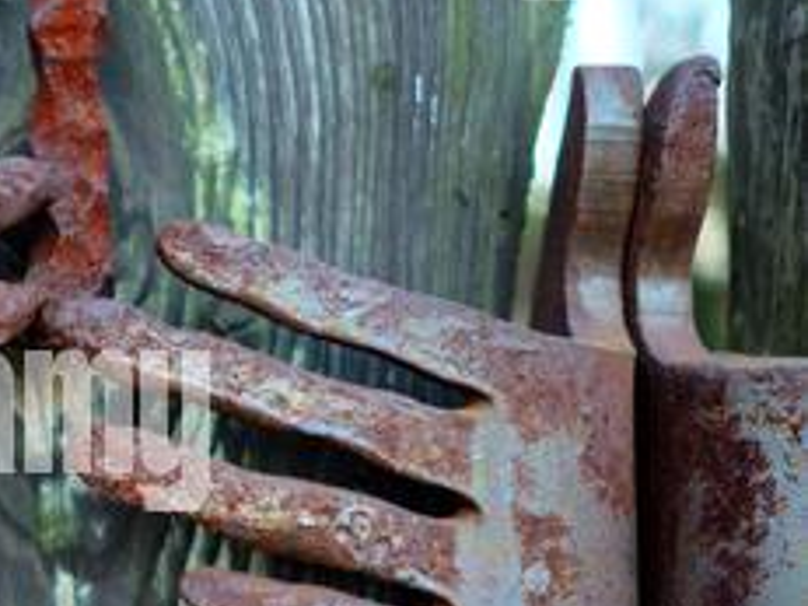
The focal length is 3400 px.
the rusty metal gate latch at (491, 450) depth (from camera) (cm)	76.1
